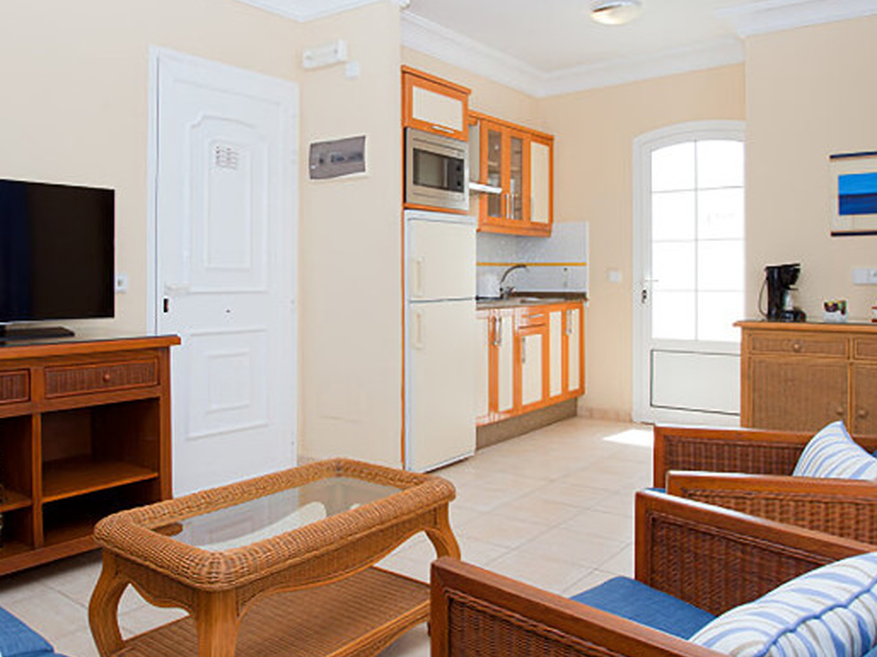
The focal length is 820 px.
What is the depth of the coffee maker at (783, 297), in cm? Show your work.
Edge pixels: (785, 263), (785, 321)
Physical size ≈ 34.3 cm
Apparent size = 321 − 263 = 58 px
Distance from the camera = focal length × physical size ÷ apparent size = 820 × 34.3 ÷ 58 = 484.9 cm
